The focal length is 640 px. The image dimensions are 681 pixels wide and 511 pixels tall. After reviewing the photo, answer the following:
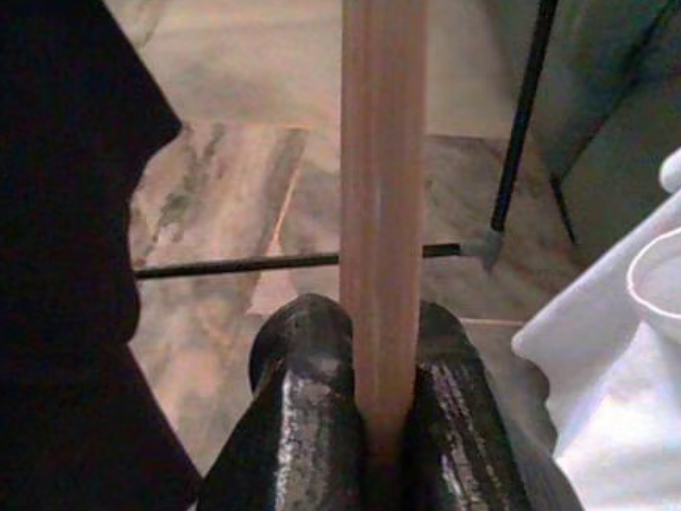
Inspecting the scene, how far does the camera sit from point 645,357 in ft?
1.065

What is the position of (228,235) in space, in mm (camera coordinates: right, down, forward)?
(-160, -29, 912)

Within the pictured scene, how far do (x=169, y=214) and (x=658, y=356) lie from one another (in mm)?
740

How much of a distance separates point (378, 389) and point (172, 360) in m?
0.795

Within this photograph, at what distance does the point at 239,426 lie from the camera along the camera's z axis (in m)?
0.067

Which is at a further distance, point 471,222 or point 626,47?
point 471,222

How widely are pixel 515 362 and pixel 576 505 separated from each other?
0.803 meters

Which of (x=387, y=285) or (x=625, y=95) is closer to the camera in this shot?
(x=387, y=285)

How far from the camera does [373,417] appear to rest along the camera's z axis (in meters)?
0.067

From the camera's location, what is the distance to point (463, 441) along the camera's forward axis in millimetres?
62

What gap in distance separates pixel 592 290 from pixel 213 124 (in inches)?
25.42

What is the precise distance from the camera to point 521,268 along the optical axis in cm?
90.5

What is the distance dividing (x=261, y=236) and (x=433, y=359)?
2.799ft

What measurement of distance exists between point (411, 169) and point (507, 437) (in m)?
0.028

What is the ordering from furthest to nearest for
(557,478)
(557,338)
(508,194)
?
1. (508,194)
2. (557,338)
3. (557,478)

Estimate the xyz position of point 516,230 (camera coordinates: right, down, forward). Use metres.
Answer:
(0.250, -0.036, 0.933)

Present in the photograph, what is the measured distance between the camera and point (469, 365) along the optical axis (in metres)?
0.071

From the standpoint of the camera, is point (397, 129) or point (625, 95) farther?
point (625, 95)

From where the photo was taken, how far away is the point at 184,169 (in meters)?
0.961

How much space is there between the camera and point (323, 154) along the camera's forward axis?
0.980 m

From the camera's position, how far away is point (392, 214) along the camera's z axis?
2.56 inches

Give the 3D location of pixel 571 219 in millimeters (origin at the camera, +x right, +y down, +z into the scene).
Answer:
(324, -50, 924)

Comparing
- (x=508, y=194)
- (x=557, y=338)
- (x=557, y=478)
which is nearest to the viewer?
(x=557, y=478)
